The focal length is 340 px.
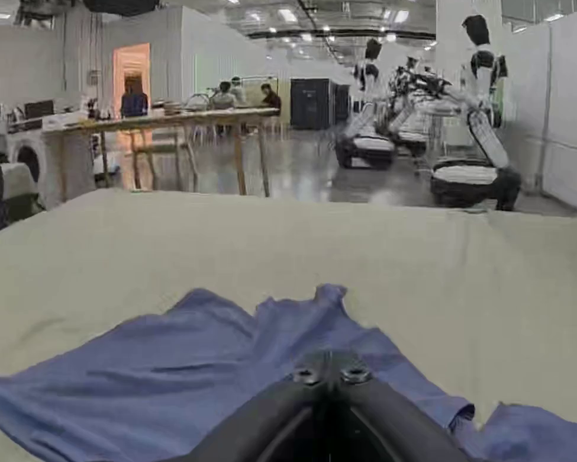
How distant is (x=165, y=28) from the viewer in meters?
6.144

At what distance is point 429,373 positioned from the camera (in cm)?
38.6

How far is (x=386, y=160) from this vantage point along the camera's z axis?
3.672 metres

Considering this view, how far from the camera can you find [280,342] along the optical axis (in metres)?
0.452

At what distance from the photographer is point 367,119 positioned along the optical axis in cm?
366.8

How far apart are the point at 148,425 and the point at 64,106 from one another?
27.400 feet

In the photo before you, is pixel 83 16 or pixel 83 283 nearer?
pixel 83 283

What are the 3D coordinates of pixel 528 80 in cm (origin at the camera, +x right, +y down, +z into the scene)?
(244.1, -154.5, 261.8)

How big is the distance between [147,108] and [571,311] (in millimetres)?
2979

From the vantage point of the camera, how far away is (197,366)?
403mm

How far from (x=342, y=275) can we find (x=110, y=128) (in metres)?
2.045

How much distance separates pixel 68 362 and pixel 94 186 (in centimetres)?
294.2

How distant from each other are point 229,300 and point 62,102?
8.202 m

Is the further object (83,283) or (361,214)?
(361,214)

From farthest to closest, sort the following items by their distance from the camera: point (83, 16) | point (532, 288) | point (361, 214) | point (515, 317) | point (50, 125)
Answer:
point (83, 16) → point (50, 125) → point (361, 214) → point (532, 288) → point (515, 317)

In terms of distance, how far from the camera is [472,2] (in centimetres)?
417.3

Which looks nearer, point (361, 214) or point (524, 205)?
point (361, 214)

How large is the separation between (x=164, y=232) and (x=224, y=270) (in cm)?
31.5

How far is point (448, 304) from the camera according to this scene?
524 mm

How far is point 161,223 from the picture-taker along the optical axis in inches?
38.17

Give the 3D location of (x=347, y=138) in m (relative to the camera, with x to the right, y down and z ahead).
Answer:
(0.662, -1.058, 3.713)

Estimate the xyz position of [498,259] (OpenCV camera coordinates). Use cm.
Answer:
(47.2, 7.1, 65.8)

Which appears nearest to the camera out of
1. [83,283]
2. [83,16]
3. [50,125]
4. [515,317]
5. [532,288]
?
[515,317]
